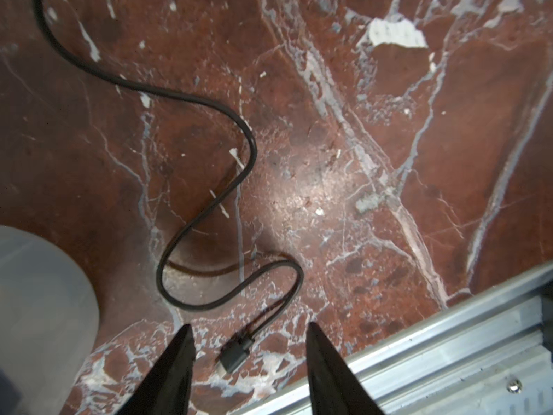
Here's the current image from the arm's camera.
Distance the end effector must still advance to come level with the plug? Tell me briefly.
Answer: Still 0.8 inches.
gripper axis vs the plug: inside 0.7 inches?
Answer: No
